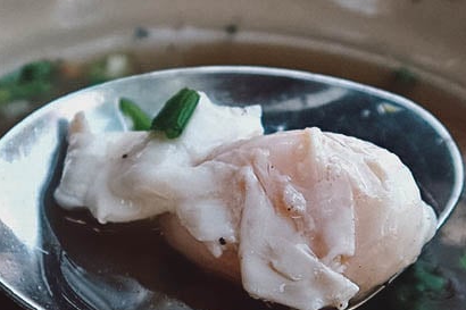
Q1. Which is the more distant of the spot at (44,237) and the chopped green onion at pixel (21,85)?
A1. The chopped green onion at pixel (21,85).

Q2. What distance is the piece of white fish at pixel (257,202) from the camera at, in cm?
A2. Roughly 14.1 cm.

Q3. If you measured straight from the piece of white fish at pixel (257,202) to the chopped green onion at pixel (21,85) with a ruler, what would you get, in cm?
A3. Roughly 5.5 cm.

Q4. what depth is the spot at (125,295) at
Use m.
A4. Roughly 0.148 m.

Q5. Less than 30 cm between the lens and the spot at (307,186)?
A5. Yes.

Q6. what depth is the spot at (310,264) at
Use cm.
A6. Roughly 13.8 cm.

